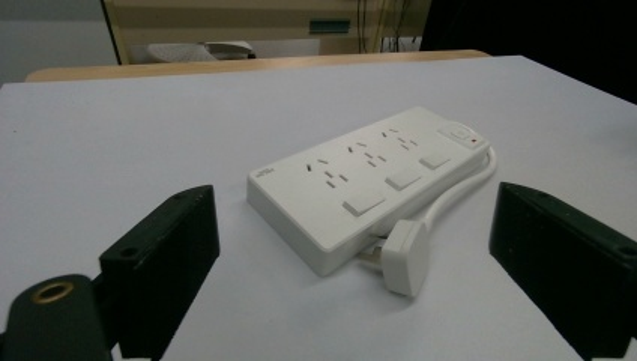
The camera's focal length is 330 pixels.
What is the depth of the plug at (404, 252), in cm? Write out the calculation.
Actual size ≈ 4.3 cm
Edge pixels: (404, 220), (404, 294)
Size in pixels = 294 − 220 = 74 px
Depth = focal length × actual size / size in pixels = 330 × 4.3 / 74 = 19.2 cm
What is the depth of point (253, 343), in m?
0.166
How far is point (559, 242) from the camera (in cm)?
7.3
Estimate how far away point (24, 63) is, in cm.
113.3
